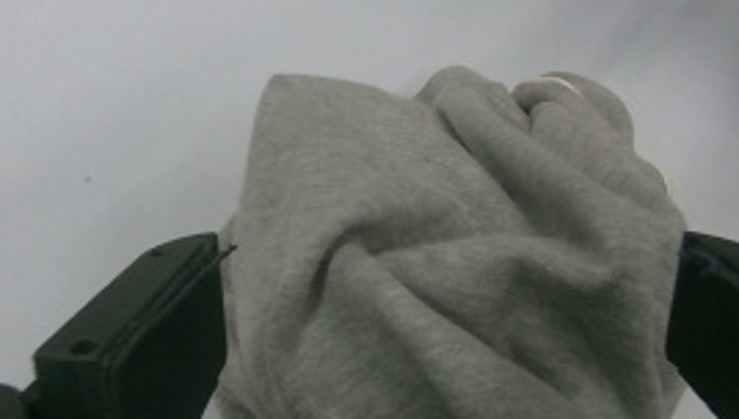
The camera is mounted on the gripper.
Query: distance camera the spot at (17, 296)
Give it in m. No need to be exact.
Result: 0.23 meters.
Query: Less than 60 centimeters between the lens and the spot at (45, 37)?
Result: Yes.
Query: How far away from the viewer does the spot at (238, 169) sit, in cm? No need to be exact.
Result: Close to 26 centimeters.
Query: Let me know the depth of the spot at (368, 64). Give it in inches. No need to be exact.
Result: That's 12 inches.
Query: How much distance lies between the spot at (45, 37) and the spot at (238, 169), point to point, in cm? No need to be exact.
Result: They're about 12 centimeters apart.
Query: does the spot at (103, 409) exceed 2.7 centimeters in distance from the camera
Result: Yes.
